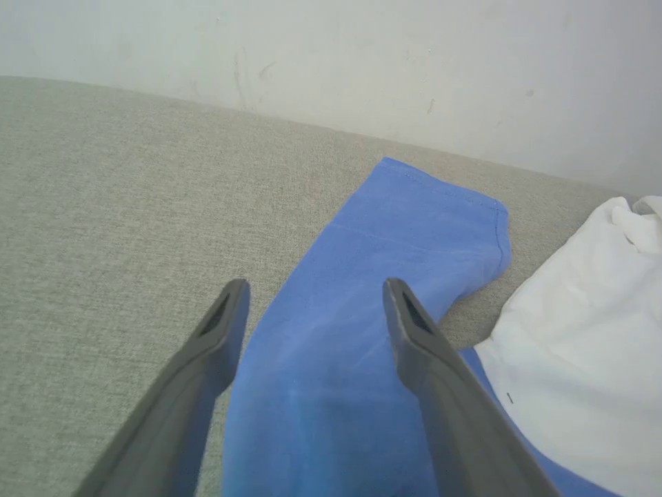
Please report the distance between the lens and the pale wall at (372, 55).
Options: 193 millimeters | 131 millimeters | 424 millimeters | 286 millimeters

424 millimeters

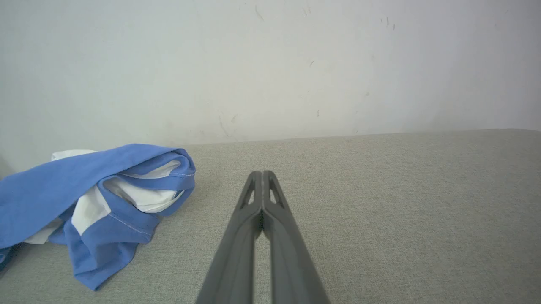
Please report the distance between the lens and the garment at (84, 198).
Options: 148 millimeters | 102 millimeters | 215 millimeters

215 millimeters

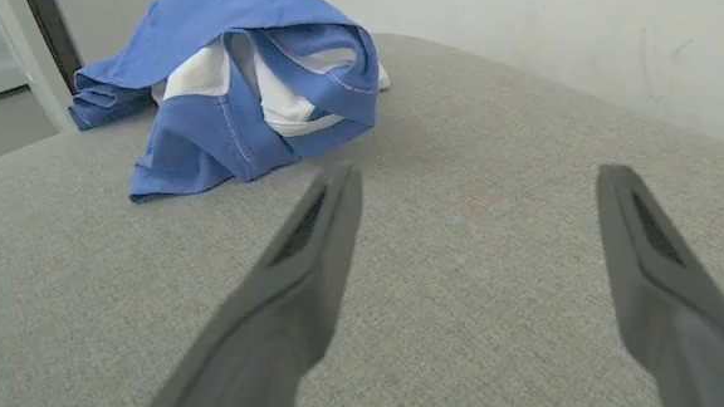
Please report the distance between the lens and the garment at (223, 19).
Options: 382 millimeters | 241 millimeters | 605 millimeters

382 millimeters

